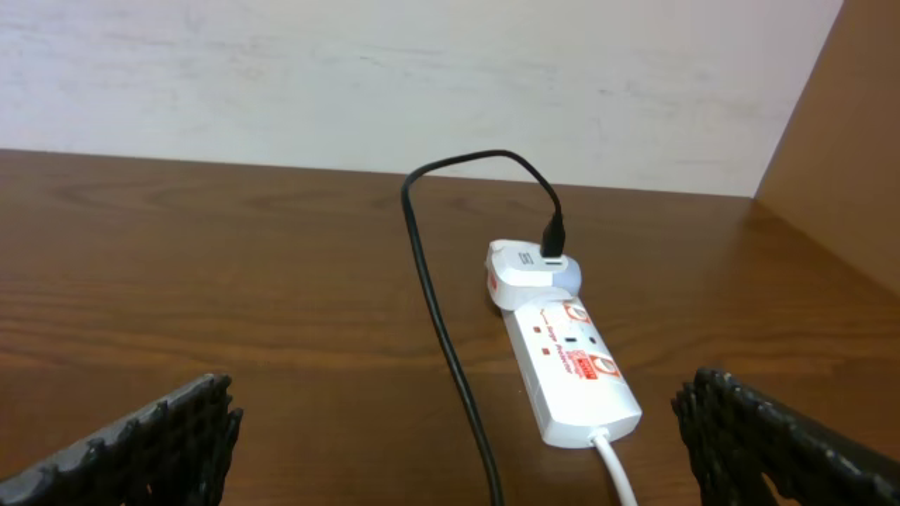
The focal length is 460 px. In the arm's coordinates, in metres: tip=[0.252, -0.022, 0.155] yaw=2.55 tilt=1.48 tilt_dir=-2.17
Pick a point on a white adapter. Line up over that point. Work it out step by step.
White adapter: at (585, 406)
Going straight down, the gripper lands: below the image
Offset right in the image ≈ 0.098 m
Offset up in the image ≈ 0.132 m
Image right, in the arm's axes = (cos(yaw), sin(yaw)) = (cos(2.55), sin(2.55)) = (-0.830, 0.558)
Image up, in the arm's axes = (-sin(yaw), cos(yaw)) = (-0.558, -0.830)
Move = offset right · image right + offset up · image up = 0.098 · (-0.830, 0.558) + 0.132 · (-0.558, -0.830) = (-0.155, -0.055) m
Goal = tip + move = (0.252, -0.022) + (-0.155, -0.055) = (0.097, -0.077) m
Distance to move = √((-0.155)² + (-0.055)²) = 0.164 m
Lined up already (within 0.02 m)? 0.164 ≥ 0.02, so no
